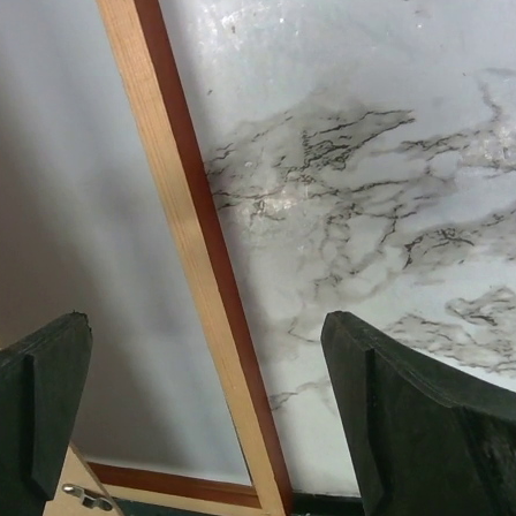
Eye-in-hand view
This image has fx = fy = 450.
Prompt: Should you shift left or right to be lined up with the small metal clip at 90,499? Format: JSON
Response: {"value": "left"}

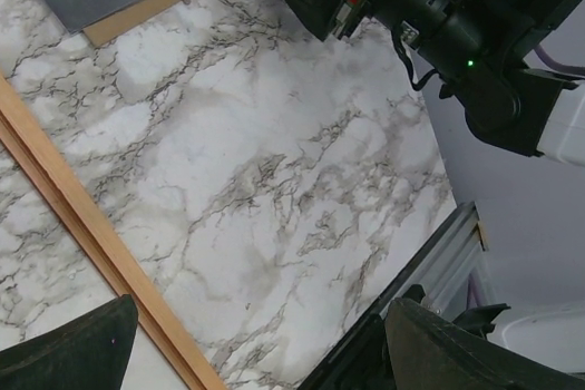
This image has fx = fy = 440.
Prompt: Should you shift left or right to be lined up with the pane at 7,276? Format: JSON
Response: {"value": "left"}

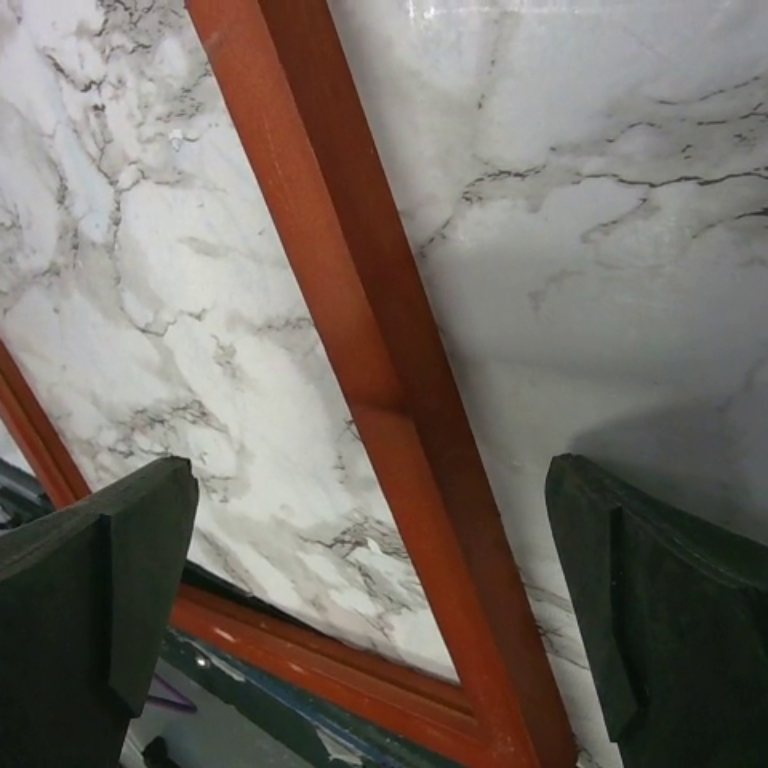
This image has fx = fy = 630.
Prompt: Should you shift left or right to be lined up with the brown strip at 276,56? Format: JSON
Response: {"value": "left"}

